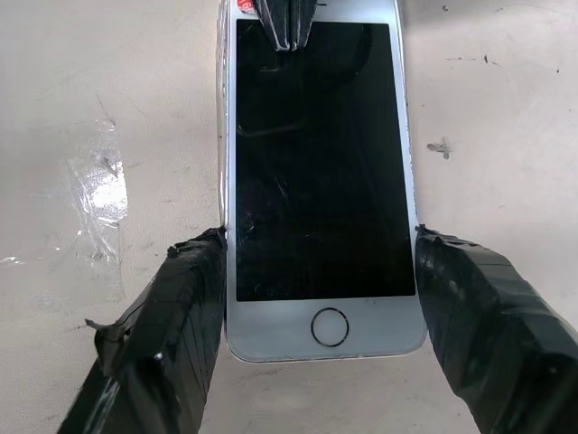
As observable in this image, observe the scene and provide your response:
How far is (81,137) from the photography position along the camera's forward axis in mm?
110

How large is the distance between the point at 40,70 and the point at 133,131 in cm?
3.5

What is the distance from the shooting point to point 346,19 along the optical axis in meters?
0.111

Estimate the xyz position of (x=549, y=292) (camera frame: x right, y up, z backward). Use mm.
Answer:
(87, -25, -116)

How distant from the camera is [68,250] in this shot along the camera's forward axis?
0.106 metres

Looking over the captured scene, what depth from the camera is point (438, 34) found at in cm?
12.3

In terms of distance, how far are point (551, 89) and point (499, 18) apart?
3.1cm

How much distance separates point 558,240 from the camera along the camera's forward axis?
0.118 metres

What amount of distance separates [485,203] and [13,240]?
0.148 metres

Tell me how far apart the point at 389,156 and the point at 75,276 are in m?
0.100

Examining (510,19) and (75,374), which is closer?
(75,374)

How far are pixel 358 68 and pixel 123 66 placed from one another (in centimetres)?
7.4

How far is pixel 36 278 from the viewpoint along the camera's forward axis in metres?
0.104

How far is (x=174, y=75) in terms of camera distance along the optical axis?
4.47 inches

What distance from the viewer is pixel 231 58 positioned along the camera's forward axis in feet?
0.354

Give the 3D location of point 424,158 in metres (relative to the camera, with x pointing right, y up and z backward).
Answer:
(0.046, 0.019, -0.117)

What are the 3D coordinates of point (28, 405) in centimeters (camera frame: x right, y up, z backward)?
(-7.2, -5.3, -10.0)

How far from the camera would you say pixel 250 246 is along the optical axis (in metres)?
0.098
